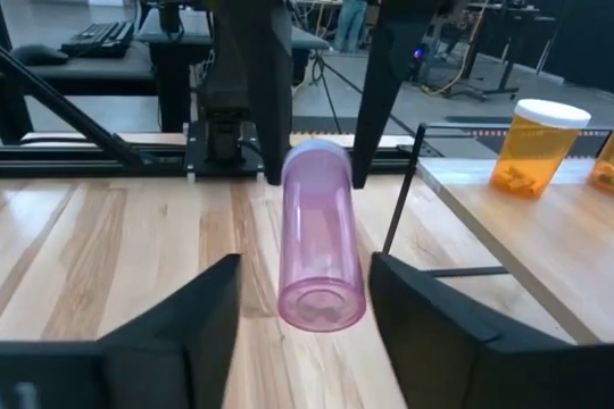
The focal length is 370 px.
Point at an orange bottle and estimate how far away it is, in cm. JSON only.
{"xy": [548, 123], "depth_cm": 25.3}
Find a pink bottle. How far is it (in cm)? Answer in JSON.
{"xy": [321, 302], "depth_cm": 9.3}
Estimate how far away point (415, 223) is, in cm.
51.3
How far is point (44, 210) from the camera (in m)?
0.478
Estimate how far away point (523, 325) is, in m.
0.064
